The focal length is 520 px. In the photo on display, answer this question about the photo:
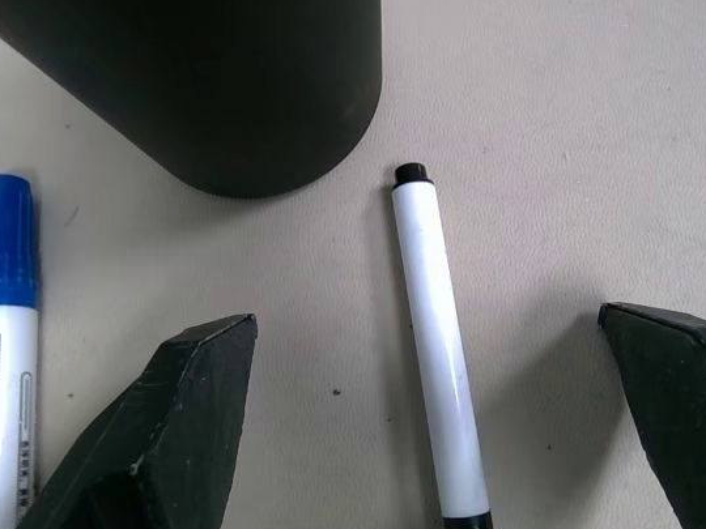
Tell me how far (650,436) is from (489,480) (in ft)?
0.097

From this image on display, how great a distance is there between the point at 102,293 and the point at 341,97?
6.8 cm

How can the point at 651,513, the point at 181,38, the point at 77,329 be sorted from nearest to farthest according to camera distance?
1. the point at 181,38
2. the point at 651,513
3. the point at 77,329

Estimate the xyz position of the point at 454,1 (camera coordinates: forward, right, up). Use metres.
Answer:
(0.129, 0.026, 0.066)

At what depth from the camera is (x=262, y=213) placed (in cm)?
11.7

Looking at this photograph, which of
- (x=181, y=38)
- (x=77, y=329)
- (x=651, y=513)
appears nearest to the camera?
(x=181, y=38)

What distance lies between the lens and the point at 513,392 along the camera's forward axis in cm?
9.9

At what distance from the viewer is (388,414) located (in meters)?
0.100

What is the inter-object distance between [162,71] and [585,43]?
0.100m

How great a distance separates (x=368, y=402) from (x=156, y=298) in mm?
52

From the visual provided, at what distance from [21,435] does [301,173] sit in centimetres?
7.5

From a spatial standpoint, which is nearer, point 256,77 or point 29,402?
point 256,77

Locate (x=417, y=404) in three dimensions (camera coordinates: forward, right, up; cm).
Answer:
(10.0, 1.3, -2.8)

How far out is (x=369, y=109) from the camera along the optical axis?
112mm

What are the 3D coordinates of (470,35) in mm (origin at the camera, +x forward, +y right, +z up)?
(126, 29, 56)

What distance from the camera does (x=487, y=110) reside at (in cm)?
11.9

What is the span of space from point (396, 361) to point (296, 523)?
0.118 feet

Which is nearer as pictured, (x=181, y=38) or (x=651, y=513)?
(x=181, y=38)

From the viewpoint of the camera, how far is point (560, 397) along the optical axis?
0.097 metres

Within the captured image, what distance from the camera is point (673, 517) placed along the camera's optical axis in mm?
89

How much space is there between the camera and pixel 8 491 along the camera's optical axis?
9.6cm

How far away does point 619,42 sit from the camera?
0.121m

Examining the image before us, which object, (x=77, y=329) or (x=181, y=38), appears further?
(x=77, y=329)
